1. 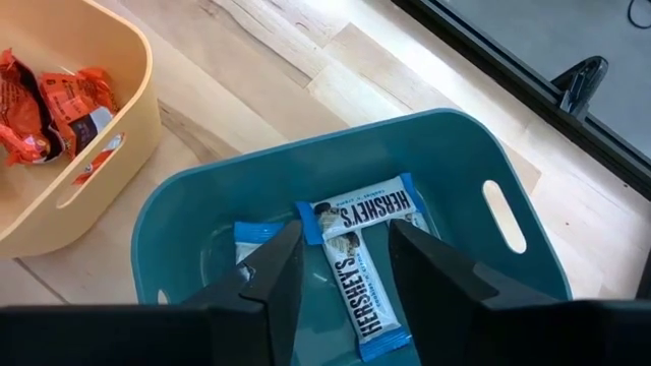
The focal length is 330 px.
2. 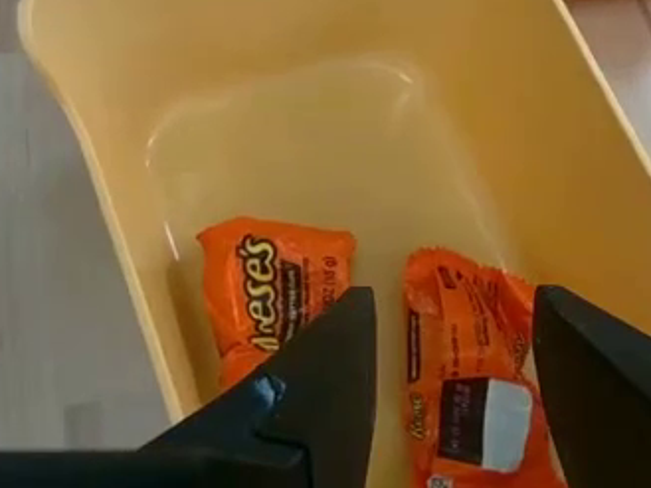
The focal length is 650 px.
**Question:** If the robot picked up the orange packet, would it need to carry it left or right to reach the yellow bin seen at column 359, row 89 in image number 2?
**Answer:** left

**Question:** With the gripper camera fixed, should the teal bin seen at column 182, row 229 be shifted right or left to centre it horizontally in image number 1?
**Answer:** right

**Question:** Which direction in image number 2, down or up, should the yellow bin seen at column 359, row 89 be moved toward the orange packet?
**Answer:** down

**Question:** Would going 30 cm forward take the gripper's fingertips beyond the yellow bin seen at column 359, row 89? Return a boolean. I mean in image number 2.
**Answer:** true

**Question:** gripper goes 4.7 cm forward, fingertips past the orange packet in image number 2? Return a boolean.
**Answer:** false

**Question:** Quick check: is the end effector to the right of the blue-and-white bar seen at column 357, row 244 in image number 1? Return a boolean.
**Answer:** false

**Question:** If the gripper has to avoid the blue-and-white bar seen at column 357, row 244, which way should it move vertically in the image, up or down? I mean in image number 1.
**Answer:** up

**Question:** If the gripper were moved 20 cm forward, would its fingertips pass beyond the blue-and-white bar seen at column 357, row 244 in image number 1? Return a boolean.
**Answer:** true

